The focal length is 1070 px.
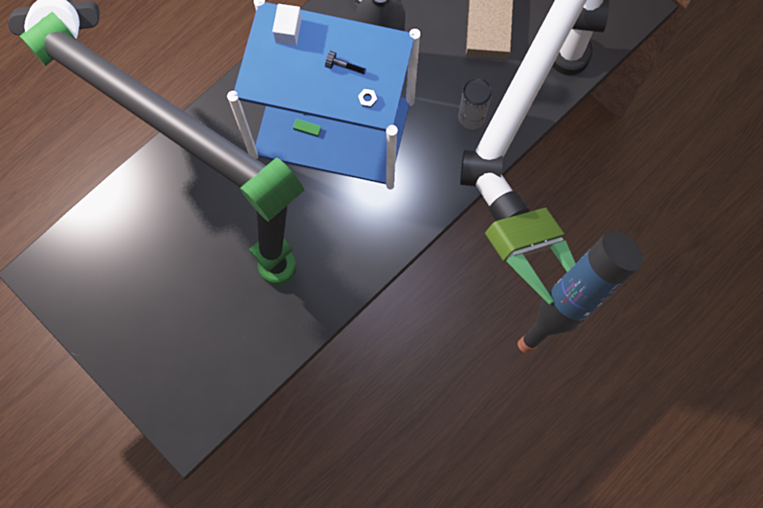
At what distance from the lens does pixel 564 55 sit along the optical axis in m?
2.06

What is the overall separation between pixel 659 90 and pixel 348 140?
108.8 centimetres

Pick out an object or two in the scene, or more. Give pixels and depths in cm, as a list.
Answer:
- block (287,25): 174.2 cm
- bolt (342,63): 175.5 cm

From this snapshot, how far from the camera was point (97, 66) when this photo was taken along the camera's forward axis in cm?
143.6

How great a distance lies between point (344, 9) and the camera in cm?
213.2

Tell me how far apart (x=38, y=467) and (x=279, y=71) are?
1.30 m

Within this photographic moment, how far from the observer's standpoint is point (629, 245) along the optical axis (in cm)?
169.1

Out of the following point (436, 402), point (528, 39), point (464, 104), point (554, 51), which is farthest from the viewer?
point (436, 402)

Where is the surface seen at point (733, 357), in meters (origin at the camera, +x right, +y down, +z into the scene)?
(0.860, 0.254, 2.608)

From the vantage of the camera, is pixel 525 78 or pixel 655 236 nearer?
pixel 525 78

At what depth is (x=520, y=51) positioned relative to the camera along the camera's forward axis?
211.1cm

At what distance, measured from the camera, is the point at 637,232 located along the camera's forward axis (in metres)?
2.68

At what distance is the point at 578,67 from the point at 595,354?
2.717 feet

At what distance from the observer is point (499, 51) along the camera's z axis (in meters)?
2.08

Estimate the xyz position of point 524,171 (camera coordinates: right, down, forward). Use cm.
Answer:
(36.4, -21.0, 272.1)

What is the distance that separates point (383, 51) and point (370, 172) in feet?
1.03

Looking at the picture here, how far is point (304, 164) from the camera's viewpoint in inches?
80.29
